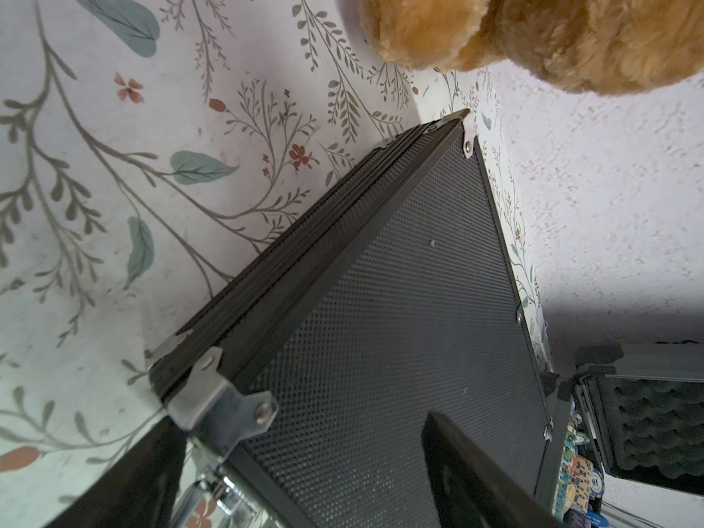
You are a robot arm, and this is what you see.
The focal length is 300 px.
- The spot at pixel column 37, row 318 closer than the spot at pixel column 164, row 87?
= Yes.
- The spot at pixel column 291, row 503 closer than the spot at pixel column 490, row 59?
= Yes.
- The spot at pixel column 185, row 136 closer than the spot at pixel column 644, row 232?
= Yes.
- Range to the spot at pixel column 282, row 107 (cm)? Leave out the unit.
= 15.6
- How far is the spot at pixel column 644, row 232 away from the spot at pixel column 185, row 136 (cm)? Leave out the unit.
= 50.5
